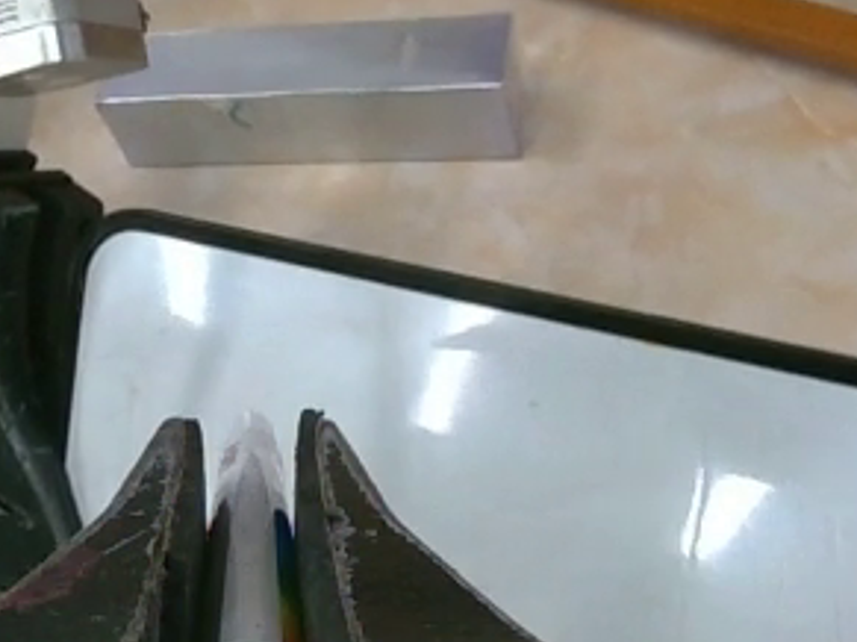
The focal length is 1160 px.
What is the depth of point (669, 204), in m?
0.42
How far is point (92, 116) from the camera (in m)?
0.53
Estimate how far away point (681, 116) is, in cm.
44.4
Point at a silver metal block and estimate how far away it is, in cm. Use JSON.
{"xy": [390, 89], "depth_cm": 43.4}
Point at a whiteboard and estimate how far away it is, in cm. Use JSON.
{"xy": [690, 502], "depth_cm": 23.7}
